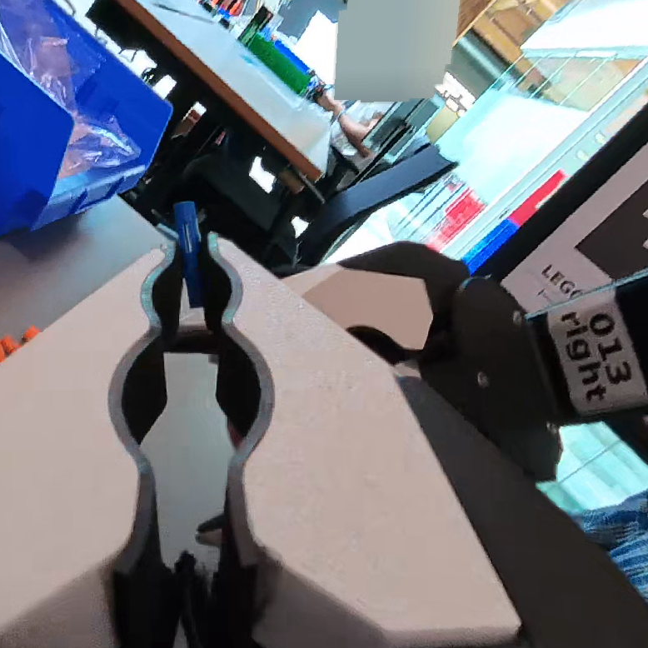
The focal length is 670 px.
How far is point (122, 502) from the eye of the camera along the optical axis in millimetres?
73

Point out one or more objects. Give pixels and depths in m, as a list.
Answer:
- small blue pin (186, 237): 0.133 m

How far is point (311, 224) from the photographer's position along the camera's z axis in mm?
2356

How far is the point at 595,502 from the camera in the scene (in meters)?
3.841

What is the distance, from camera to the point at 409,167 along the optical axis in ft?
7.408
